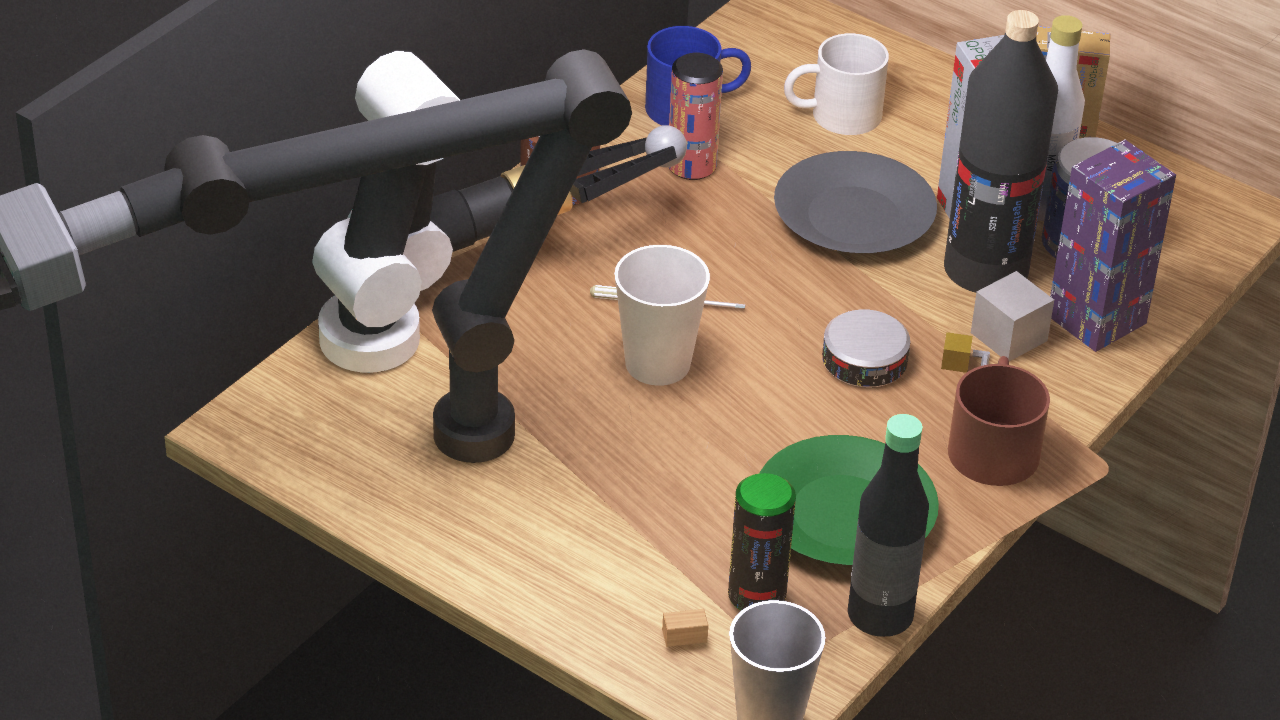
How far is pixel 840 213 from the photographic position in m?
3.00

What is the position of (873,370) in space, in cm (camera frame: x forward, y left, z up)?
(278.7, -22.8, -1.0)

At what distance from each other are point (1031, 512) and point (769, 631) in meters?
0.35

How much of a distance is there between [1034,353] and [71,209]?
98.3 centimetres

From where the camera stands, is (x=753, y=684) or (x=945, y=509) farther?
(x=945, y=509)

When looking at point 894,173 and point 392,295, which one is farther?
point 894,173

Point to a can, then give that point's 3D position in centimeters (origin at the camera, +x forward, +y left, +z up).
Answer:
[866, 348], at (279.8, -22.2, 1.1)

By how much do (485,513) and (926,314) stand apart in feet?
1.73

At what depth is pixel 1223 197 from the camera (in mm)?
3051

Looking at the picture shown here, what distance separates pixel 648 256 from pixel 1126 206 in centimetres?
46.2

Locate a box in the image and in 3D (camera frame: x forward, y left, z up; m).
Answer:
(1110, 244), at (2.770, -0.456, 0.112)

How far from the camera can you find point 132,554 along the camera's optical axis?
2.99 m

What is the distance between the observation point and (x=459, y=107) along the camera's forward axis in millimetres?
2483

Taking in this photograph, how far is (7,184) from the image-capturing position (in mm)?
3986

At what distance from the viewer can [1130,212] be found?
108.20 inches

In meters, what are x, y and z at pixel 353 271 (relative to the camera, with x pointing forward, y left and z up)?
(2.732, 0.274, 0.085)

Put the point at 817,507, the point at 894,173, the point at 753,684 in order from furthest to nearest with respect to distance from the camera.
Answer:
the point at 894,173 → the point at 817,507 → the point at 753,684

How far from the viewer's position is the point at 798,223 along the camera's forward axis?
2973mm

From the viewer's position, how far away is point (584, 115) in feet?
8.15
